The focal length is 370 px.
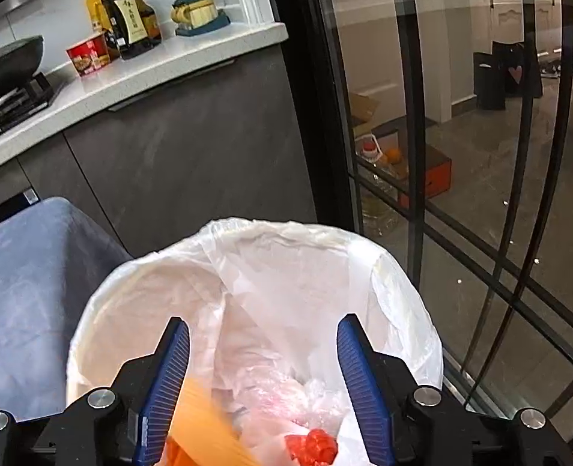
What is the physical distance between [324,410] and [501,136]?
0.41 meters

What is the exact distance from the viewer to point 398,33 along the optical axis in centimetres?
51.6

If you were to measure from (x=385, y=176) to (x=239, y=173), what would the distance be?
1.131 ft

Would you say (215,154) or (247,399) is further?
(215,154)

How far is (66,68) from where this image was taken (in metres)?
0.99

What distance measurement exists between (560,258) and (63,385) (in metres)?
0.58

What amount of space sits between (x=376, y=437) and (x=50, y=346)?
274mm

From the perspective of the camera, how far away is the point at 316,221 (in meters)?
1.08

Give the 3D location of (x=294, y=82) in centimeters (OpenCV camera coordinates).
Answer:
(2.2, -35.2, 82.6)

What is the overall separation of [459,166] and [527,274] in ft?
0.66

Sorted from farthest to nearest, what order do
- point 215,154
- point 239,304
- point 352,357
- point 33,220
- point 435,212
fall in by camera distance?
point 215,154 > point 435,212 > point 33,220 > point 239,304 > point 352,357

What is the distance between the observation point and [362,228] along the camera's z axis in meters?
0.97

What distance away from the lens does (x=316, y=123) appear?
86.5cm

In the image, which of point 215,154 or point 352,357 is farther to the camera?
point 215,154

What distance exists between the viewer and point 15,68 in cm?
68.2

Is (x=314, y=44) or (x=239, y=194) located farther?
(x=239, y=194)

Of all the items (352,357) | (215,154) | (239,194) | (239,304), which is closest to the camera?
(352,357)

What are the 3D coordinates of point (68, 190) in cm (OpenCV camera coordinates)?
(-47.1, -9.3, 71.0)

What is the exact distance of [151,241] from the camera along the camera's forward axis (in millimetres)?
868

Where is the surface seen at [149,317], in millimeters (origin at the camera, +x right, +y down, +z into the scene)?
(-121, 75, 309)

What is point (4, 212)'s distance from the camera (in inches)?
25.78

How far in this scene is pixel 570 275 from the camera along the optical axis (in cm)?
40.6

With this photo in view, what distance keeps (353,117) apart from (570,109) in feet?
1.65
